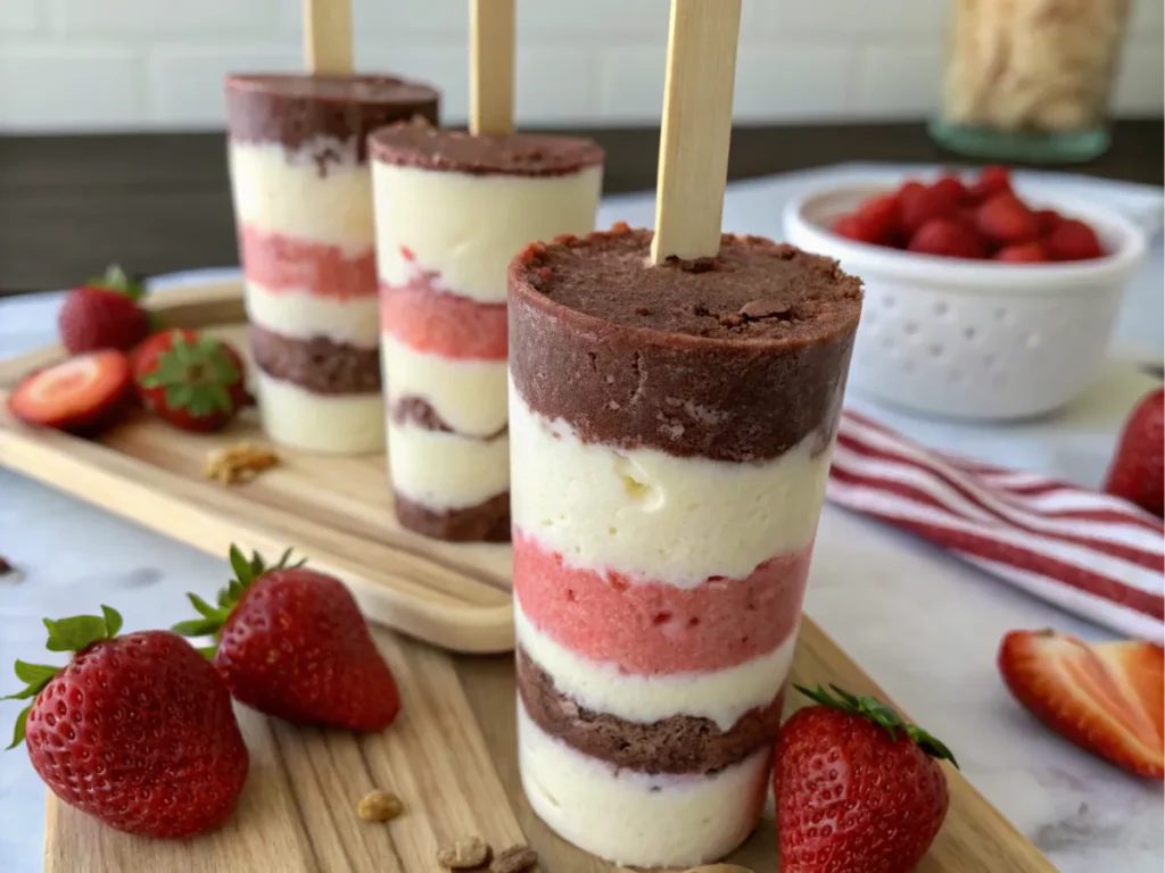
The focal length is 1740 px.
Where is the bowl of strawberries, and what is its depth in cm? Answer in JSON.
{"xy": [973, 289], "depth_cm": 42.6}
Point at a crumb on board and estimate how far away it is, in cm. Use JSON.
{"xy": [238, 463], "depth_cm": 40.8}
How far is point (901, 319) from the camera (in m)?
0.438
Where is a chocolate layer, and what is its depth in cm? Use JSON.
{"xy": [684, 343], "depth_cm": 27.2}
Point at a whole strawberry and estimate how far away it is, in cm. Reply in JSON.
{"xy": [297, 646], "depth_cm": 32.0}
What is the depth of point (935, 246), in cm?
43.5
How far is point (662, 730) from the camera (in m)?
0.301
